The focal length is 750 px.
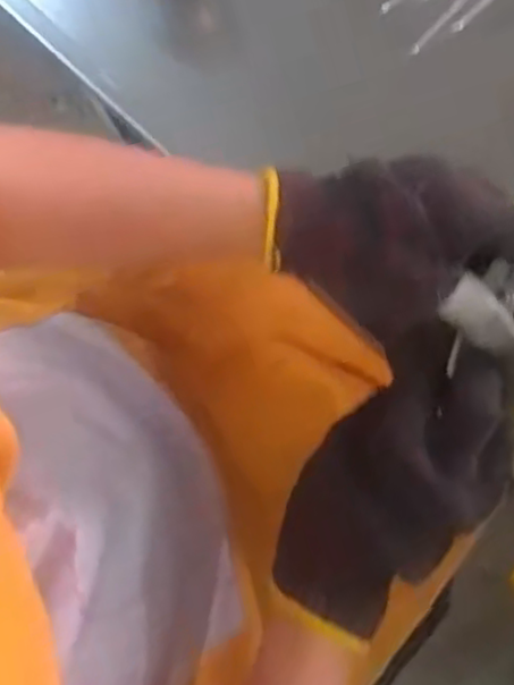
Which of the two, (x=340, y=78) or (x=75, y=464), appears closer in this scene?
(x=75, y=464)

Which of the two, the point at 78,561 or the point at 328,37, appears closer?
the point at 78,561

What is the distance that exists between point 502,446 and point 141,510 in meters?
0.185

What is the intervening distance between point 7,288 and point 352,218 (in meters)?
0.293

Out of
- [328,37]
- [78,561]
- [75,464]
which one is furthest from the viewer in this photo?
[328,37]

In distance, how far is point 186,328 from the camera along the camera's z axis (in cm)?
62.3

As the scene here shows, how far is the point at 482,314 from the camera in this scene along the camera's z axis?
13.99 inches

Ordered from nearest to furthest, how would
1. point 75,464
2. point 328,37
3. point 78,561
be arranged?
point 78,561 → point 75,464 → point 328,37

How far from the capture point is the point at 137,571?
0.419m

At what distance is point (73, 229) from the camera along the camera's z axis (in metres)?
0.354

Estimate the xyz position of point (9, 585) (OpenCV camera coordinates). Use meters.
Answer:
(-0.087, 0.084, 0.320)

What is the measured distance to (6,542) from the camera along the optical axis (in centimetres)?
32.8

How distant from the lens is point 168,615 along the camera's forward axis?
43.8 centimetres

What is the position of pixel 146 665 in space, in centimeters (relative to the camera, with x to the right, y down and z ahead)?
(-4.8, 15.0, 42.1)

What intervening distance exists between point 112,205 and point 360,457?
165 mm

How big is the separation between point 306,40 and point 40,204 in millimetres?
276

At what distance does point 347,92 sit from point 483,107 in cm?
10.8

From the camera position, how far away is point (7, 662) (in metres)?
0.303

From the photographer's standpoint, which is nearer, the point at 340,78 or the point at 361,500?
the point at 361,500

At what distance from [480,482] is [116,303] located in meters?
0.322

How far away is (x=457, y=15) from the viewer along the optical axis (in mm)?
399

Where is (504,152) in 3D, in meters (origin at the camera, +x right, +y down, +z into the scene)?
(0.189, -0.146, 0.541)

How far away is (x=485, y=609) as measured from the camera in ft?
4.074
